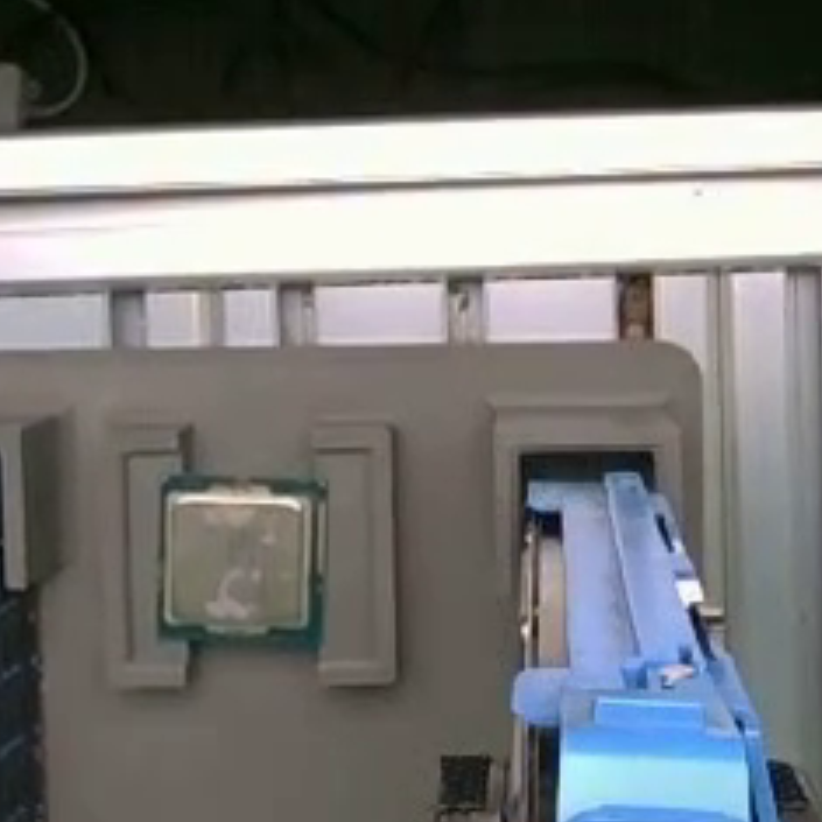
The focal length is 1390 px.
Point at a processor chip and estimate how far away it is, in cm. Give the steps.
Location: (236, 564)
Edge pixels: (159, 559), (320, 559)
Span in pixels = 320 - 159 = 161 px
True span ~ 3.6 cm
Distance = focal length * true span / span in pixels = 1390 * 3.6 / 161 = 31.1 cm
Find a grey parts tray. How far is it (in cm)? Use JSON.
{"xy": [428, 400], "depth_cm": 32.1}
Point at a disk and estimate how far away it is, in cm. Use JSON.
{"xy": [606, 557], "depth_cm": 20.3}
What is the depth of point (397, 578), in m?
0.321
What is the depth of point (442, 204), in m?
0.328
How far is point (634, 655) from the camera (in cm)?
16.4
